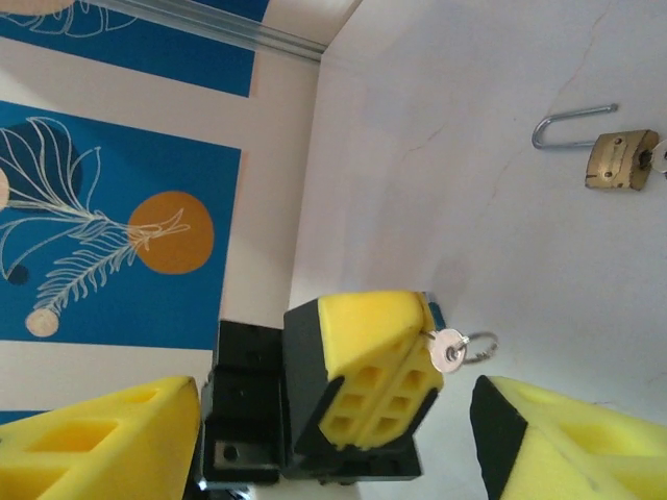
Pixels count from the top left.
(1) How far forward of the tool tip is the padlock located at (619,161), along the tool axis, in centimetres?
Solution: 13.6
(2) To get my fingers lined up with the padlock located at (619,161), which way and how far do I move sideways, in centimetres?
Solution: right: 14.4
